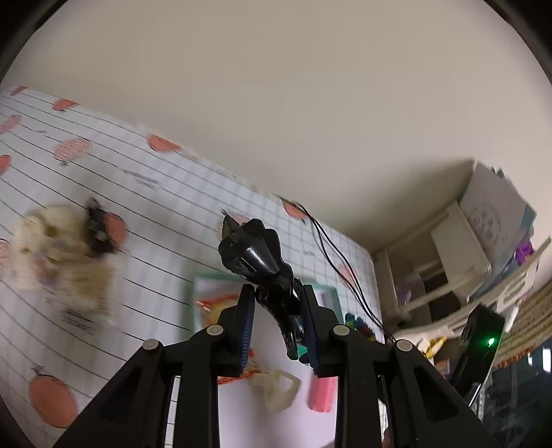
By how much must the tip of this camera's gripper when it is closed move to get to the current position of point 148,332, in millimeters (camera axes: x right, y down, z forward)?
(-133, 66, 47)

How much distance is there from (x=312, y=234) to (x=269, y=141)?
0.664 feet

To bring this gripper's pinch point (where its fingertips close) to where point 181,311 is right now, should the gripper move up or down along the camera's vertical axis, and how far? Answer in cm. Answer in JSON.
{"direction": "down", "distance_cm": 4.9}

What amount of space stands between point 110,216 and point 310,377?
347 millimetres

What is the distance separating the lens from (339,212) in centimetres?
50.6

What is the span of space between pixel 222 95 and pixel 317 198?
0.987ft

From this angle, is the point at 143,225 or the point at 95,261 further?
the point at 143,225

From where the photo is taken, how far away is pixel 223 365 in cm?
6.4

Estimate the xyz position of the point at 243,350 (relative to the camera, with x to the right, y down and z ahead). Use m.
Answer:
(-0.012, 0.042, 0.071)

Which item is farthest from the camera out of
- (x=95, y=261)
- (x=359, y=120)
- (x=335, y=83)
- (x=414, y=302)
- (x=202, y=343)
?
(x=414, y=302)

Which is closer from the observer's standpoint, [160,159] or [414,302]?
[160,159]

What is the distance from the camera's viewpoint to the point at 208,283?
0.237 metres

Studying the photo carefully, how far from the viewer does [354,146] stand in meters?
0.371

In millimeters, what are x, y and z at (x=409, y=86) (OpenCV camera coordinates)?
(243, -274, 252)

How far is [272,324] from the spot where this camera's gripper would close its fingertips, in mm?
161

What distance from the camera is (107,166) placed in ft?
0.748

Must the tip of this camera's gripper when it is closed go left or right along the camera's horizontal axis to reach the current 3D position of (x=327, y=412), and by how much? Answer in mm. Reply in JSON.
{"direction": "right", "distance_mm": 74}

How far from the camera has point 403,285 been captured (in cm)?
63.4

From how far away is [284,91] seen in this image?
0.974 feet

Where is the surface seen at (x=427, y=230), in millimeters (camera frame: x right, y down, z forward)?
(432, -19, 491)

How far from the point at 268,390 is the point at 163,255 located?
203 mm

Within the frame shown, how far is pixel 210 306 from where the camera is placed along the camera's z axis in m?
0.215

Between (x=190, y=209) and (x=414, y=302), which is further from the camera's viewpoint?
(x=414, y=302)

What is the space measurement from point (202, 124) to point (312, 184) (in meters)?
0.260

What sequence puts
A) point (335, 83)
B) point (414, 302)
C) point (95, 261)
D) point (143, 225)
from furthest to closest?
1. point (414, 302)
2. point (335, 83)
3. point (143, 225)
4. point (95, 261)

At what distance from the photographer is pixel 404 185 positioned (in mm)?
422

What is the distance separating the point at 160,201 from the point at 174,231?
0.050 metres
